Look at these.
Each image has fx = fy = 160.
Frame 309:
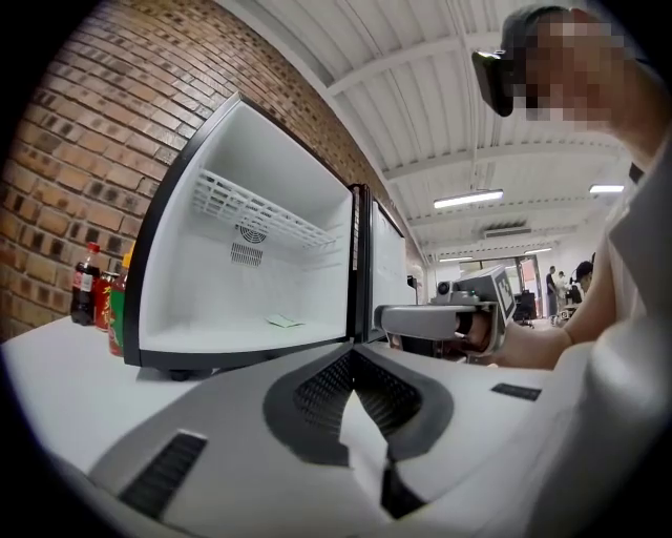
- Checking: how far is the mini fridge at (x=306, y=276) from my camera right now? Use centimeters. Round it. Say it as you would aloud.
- forty-eight centimetres
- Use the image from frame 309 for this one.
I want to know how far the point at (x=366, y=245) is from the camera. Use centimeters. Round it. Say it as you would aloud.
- forty-one centimetres
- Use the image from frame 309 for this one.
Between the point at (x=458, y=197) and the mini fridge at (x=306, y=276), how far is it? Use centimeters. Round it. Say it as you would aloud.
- two hundred seventy centimetres
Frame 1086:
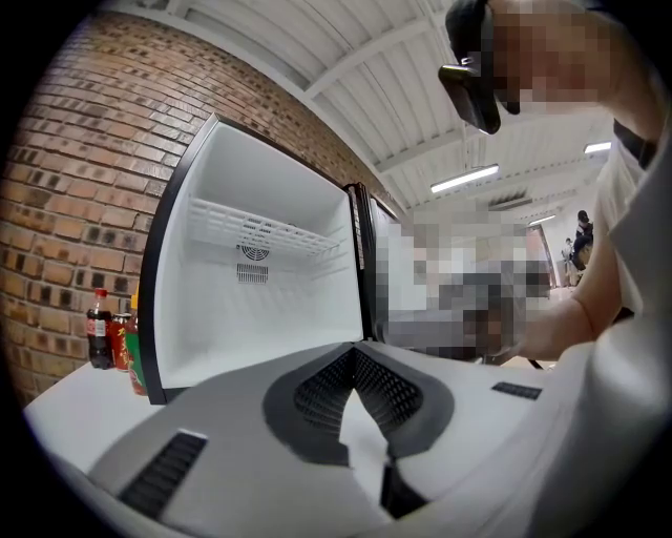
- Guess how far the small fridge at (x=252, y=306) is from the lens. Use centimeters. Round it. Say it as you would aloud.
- thirty-seven centimetres
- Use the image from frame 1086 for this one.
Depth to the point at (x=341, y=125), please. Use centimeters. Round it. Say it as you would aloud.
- one hundred forty centimetres
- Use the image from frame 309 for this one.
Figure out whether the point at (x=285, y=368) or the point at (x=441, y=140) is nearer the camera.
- the point at (x=285, y=368)
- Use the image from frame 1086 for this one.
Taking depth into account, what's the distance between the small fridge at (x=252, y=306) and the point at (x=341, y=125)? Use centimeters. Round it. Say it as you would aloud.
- one hundred ninety-six centimetres
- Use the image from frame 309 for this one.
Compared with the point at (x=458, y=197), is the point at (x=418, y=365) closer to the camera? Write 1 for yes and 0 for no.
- 1
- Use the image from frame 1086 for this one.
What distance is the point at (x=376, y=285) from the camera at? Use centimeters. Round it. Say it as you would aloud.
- thirty-seven centimetres
